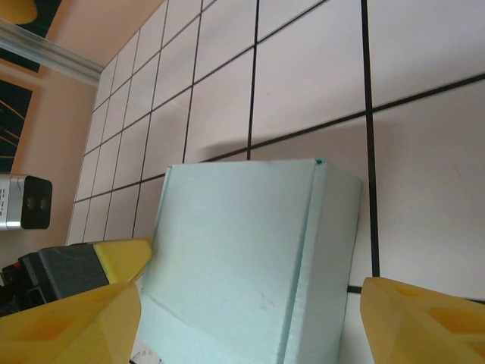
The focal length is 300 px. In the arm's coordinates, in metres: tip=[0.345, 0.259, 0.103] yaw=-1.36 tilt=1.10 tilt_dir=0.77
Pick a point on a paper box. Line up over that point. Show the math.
Paper box: at (242, 258)
Going straight down, the gripper lands at: (377, 298)
Offset right in the image: about -0.049 m
Offset up in the image: about 0.023 m
Image right, in the arm's axes = (cos(yaw), sin(yaw)) = (cos(-1.36), sin(-1.36)) = (0.209, -0.978)
Image up, in the arm's axes = (-sin(yaw), cos(yaw)) = (0.978, 0.209)
Move = offset right * image right + offset up * image up = -0.049 * (0.209, -0.978) + 0.023 * (0.978, 0.209) = (0.012, 0.053) m
New position = tip + move = (0.345, 0.259) + (0.012, 0.053) = (0.357, 0.312) m
Length of the move = sqrt(0.012^2 + 0.053^2) = 0.054 m
Lined up before moving (within 0.02 m)? 0.054 >= 0.02, so no
